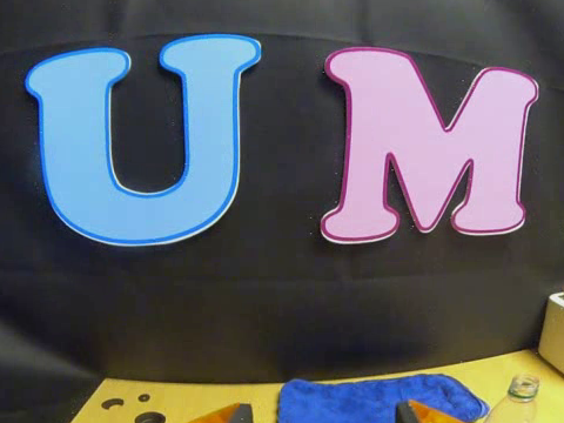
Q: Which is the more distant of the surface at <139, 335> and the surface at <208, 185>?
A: The more distant is the surface at <139, 335>.
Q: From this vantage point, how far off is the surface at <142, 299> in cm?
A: 55.9 cm from the camera.
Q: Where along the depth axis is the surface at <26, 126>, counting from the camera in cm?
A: I'd estimate 45.5 cm.
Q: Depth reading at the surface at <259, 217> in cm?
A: I'd say 53.0 cm.
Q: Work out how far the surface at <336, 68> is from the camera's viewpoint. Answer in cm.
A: About 48.8 cm.
